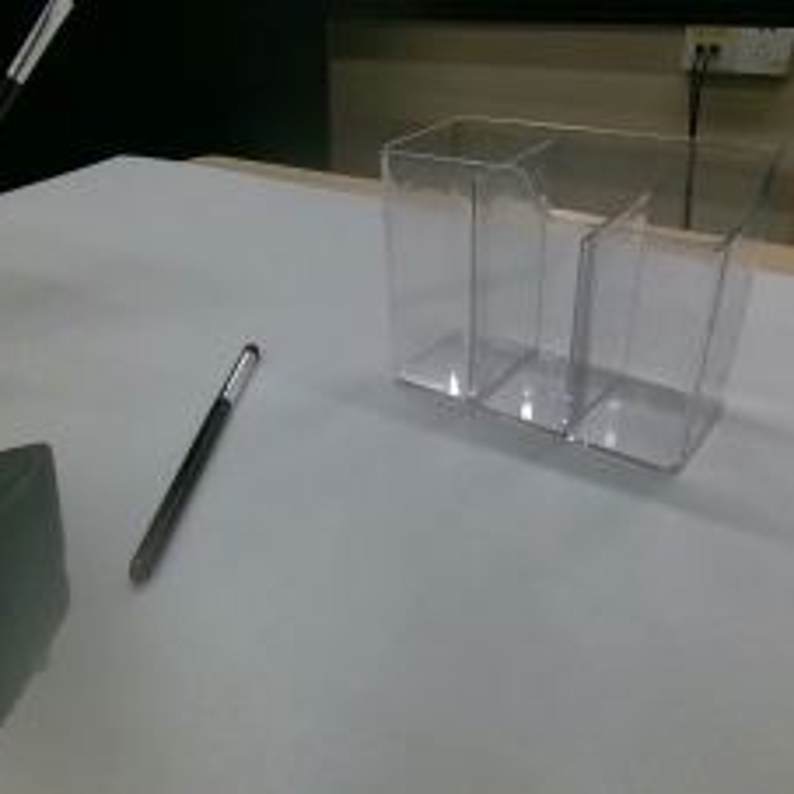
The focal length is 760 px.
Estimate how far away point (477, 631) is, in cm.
21.6
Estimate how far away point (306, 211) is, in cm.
53.7
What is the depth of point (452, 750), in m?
0.186
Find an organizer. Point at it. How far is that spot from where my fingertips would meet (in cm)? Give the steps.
Where the fingertips would meet: at (422, 462), depth: about 11.2 cm
Organizer: at (571, 232), depth: about 24.9 cm
Ahead = object depth - fingertip depth = 24.9 - 11.2 = 13.7 cm
Right of the fingertips: about 6.0 cm
Down from the fingertips: about -6.7 cm
Straight-line distance = sqrt(ahead^2 + right^2 + down^2) = sqrt(13.7^2 + 6.0^2 + (-6.7)^2) = 16.4 cm
